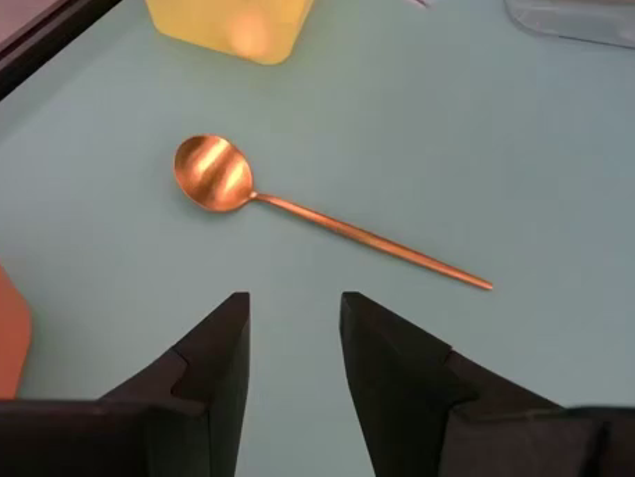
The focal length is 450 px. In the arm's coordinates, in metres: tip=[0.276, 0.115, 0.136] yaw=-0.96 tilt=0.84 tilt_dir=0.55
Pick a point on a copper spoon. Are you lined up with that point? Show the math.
Copper spoon: at (215, 174)
Where the gripper would land, going straight down: (253, 398)
Gap right in the picture ≈ -0.024 m
Gap up in the picture ≈ 0.122 m
Picture right, in the arm's axes = (cos(yaw), sin(yaw)) = (cos(-0.96), sin(-0.96)) = (0.574, -0.819)
Picture up, in the arm's axes = (-sin(yaw), cos(yaw)) = (0.819, 0.574)
Move = gap right * picture right + gap up * picture up = -0.024 * (0.574, -0.819) + 0.122 * (0.819, 0.574) = (0.086, 0.090) m
Goal = tip + move = (0.276, 0.115) + (0.086, 0.090) = (0.362, 0.205) m
Distance to move = sqrt(0.086^2 + 0.090^2) = 0.124 m
Lined up (within 0.02 m)? 0.124 >= 0.02, so no
